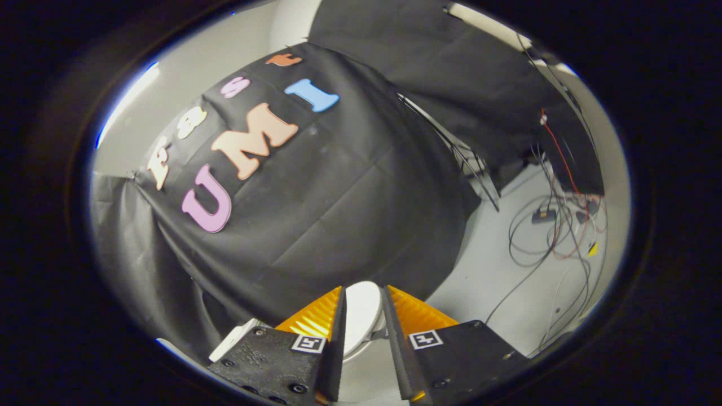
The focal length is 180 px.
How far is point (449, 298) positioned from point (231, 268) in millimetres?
976

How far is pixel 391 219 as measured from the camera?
27.68 inches

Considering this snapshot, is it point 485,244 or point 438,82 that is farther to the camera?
point 485,244

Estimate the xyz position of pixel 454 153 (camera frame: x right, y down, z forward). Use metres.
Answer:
(0.466, -0.324, 0.844)

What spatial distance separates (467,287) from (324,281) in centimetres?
59.8

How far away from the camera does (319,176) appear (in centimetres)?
67.7

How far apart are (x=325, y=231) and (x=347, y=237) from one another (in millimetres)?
87

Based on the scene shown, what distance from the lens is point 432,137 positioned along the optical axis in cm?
79.9

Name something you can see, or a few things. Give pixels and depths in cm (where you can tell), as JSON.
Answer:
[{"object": "dark stand", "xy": [471, 169]}, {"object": "pale floor", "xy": [485, 276], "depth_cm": 57.2}, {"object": "toilet tank", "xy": [234, 338]}, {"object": "black cloth wall", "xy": [316, 214], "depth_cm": 66.3}, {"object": "toilet lid", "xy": [361, 316]}]

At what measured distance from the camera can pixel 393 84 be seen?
73.9cm

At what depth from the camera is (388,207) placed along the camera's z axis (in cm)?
69.7

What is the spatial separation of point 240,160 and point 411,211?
2.566 feet

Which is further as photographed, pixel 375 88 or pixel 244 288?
pixel 375 88

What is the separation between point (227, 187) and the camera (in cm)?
63.2

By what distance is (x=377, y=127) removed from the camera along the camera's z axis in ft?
2.28

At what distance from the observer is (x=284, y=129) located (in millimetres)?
651

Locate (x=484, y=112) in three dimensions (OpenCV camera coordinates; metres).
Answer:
(0.535, -0.491, 0.578)
